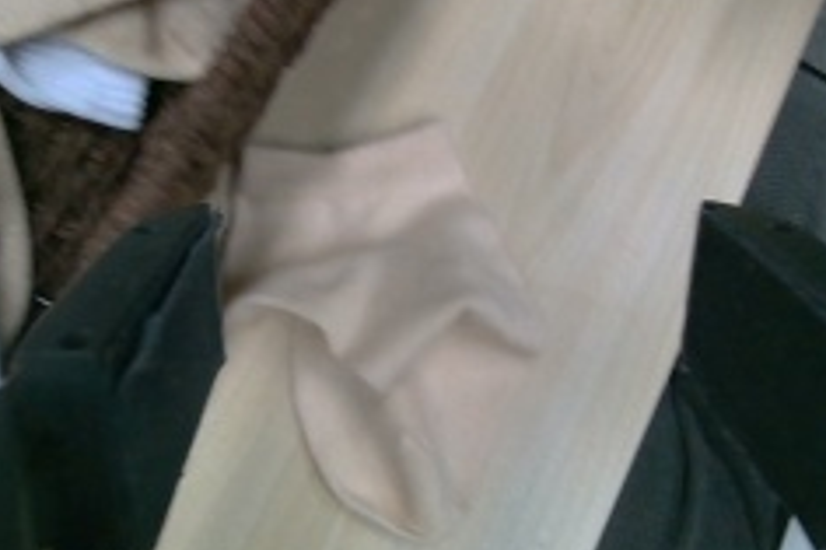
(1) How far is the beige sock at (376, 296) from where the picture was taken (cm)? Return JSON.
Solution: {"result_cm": 24.9}
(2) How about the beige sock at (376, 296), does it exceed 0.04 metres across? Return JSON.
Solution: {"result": true}
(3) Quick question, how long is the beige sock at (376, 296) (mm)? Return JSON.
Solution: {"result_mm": 125}
